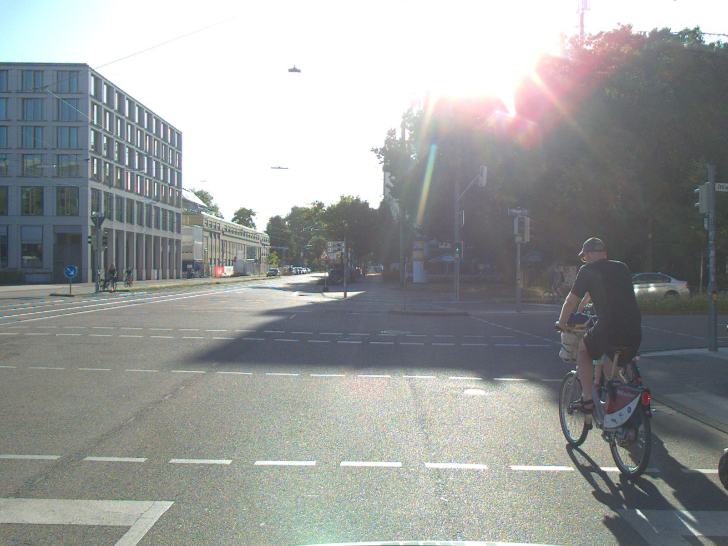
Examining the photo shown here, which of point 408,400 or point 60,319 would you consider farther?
point 60,319

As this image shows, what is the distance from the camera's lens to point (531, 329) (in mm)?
19465

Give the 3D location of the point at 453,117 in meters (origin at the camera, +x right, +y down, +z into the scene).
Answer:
(6.44, -10.65, 52.60)

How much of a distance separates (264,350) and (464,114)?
34.4 metres

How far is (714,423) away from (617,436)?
2.42m

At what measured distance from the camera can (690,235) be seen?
40626 millimetres

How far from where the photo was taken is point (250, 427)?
7.40 metres

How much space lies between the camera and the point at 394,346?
50.2ft

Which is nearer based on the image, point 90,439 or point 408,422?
point 90,439

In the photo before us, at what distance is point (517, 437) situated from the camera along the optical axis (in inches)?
281

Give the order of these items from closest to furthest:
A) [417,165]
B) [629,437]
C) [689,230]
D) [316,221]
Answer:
[629,437]
[689,230]
[417,165]
[316,221]

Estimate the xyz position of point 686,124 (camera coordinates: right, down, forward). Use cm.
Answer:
(2268, -996, 5060)

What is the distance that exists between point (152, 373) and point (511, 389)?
5.18 m

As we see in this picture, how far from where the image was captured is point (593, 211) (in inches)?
1624

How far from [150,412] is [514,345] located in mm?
9552

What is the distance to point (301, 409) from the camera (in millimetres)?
8451

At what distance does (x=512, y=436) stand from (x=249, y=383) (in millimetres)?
4360

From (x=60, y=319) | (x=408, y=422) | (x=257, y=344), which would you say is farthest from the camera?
(x=60, y=319)

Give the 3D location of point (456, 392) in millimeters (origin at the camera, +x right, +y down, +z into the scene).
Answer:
(1216, 1509, 9679)

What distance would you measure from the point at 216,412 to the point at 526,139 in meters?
37.4

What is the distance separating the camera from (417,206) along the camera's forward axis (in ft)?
158

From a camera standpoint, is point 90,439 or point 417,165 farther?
point 417,165

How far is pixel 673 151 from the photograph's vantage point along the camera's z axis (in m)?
41.8
